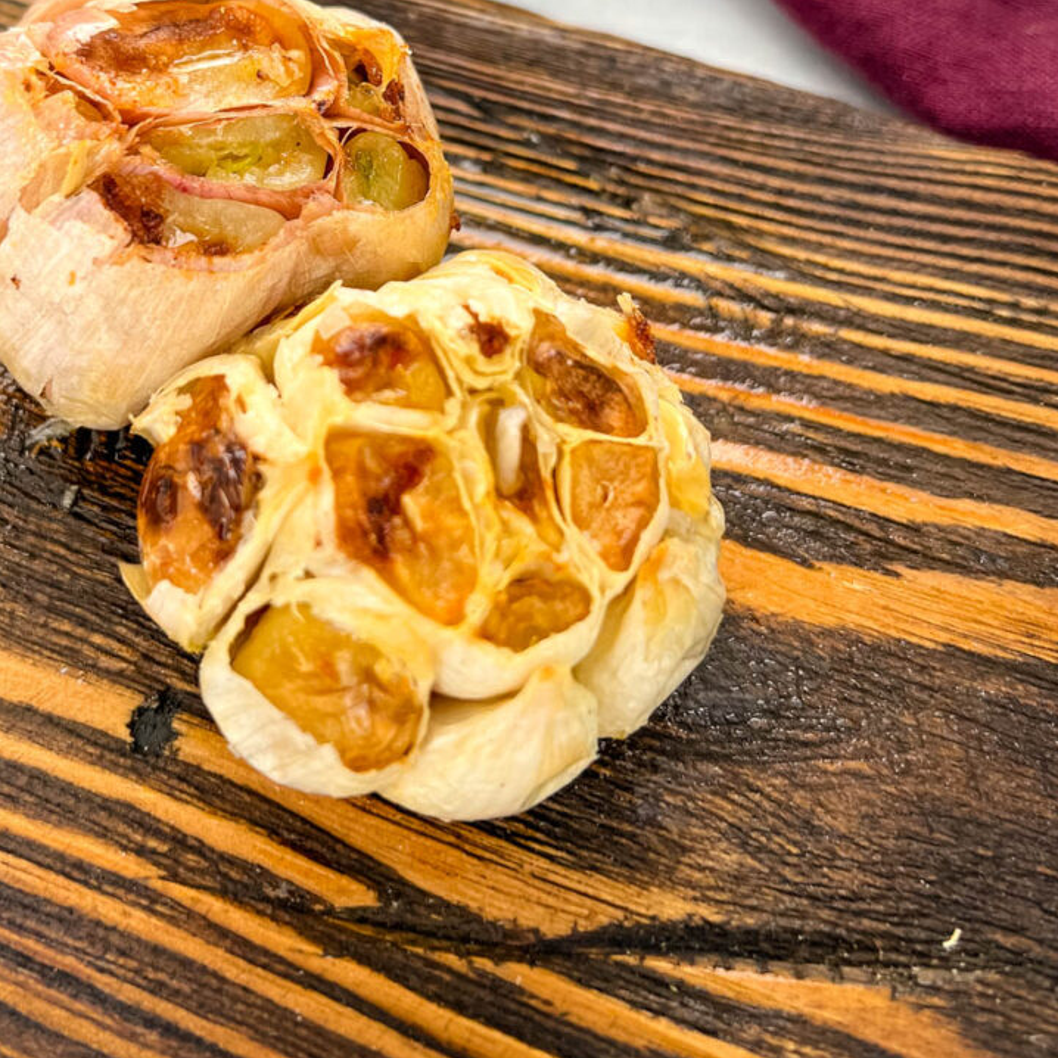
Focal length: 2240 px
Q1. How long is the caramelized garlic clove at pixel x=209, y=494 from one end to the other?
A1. 28 millimetres.

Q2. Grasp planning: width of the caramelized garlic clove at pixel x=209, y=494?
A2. 14 millimetres.

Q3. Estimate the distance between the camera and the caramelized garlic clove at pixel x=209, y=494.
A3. 214 millimetres.

